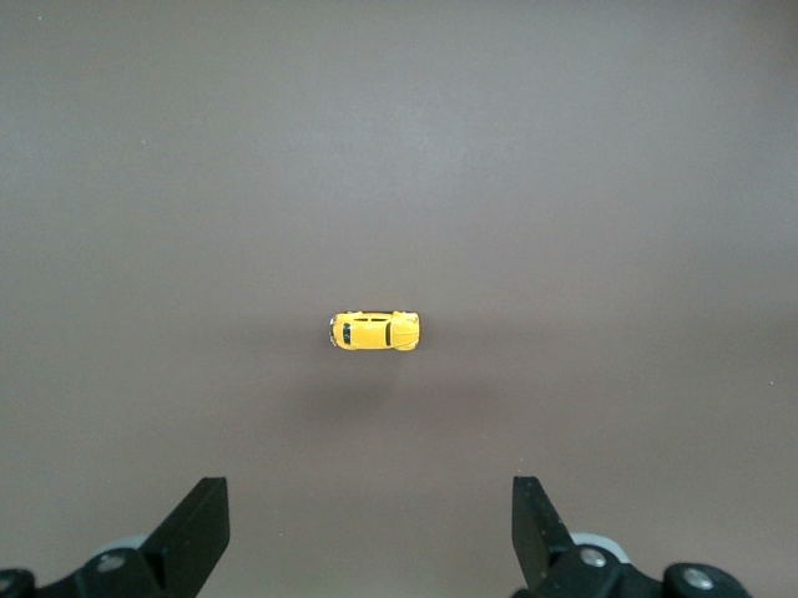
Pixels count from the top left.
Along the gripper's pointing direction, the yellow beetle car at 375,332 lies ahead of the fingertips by 41.2 centimeters.
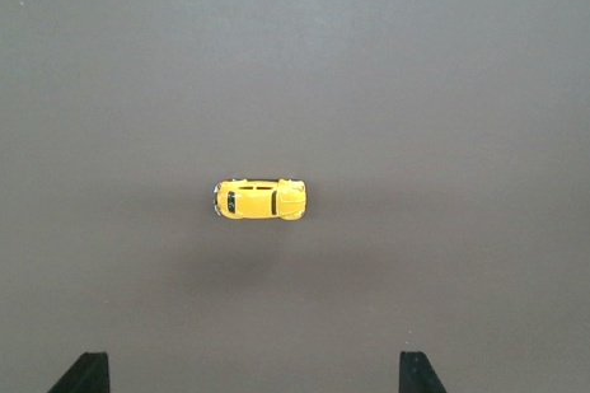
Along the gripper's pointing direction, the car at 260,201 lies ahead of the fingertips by 40.6 centimeters.
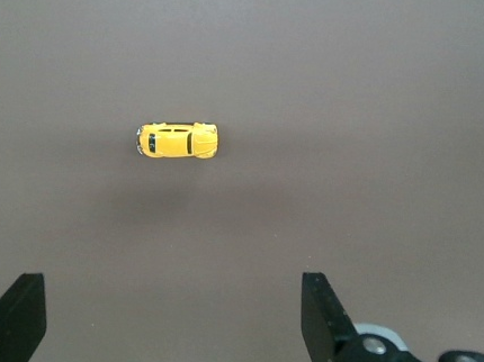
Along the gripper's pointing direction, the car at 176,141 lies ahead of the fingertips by 41.1 centimeters.
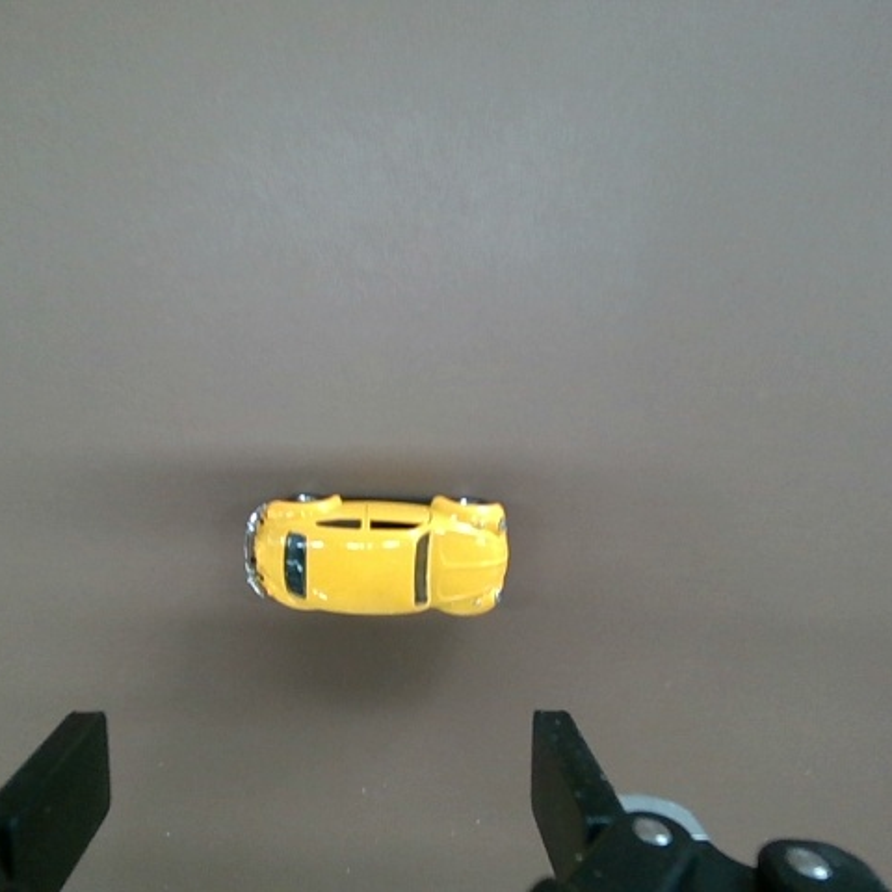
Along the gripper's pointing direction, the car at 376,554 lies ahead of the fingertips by 11.7 centimeters.
